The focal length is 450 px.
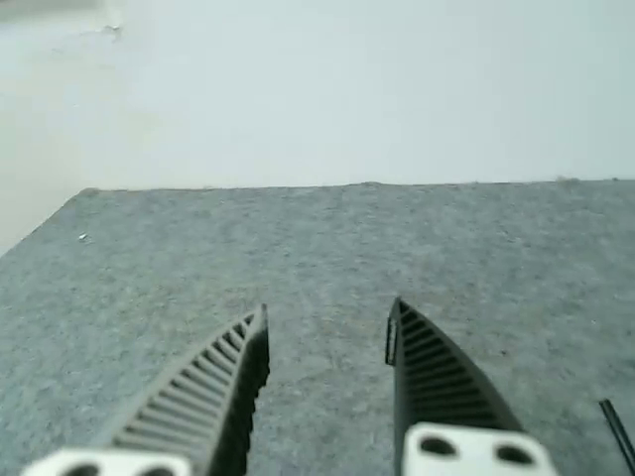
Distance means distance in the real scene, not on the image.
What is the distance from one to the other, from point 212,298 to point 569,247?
0.950 feet

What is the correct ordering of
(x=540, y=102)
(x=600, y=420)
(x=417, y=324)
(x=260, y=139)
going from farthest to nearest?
1. (x=260, y=139)
2. (x=540, y=102)
3. (x=600, y=420)
4. (x=417, y=324)

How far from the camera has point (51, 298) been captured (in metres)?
0.395

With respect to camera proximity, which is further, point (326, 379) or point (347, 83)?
point (347, 83)

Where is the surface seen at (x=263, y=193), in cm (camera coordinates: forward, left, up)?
(50.2, 5.8, 5.1)

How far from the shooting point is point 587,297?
0.314 m

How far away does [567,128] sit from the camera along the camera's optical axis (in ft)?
1.360

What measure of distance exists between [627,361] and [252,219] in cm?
33.1

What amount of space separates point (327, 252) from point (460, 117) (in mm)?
184

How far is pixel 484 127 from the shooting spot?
0.430 metres

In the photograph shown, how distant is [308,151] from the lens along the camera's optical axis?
482 millimetres

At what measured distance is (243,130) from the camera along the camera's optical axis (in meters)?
0.485

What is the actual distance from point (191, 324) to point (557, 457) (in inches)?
9.88

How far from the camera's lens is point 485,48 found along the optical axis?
0.392 meters

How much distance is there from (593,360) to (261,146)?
1.185ft

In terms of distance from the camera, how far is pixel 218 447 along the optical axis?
78mm

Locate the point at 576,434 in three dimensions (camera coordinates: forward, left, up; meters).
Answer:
(0.236, -0.138, -0.103)

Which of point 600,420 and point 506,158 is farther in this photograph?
point 506,158

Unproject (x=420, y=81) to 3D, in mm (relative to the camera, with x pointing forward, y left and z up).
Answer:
(419, -98, 147)

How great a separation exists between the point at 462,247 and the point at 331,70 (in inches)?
8.15

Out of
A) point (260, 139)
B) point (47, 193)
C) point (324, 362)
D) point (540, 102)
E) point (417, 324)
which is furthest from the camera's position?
point (47, 193)

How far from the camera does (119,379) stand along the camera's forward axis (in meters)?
0.309
